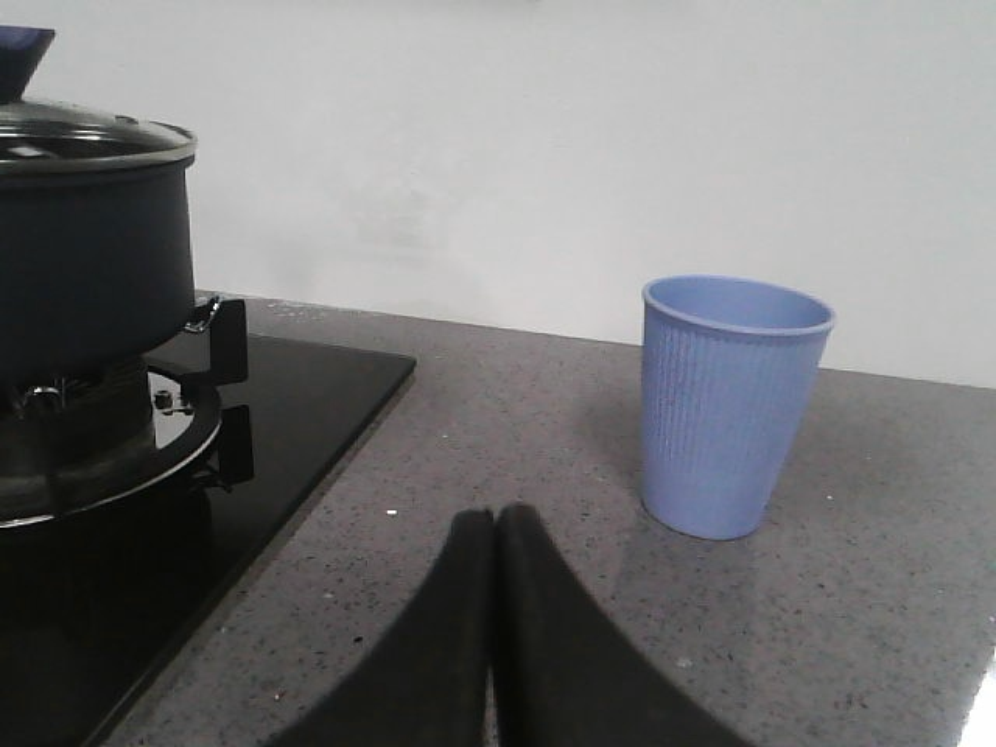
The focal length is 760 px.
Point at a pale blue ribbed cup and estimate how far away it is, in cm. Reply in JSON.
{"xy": [729, 406], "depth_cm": 31.3}
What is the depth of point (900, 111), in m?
0.51
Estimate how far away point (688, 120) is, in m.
0.53
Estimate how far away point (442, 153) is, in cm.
56.6
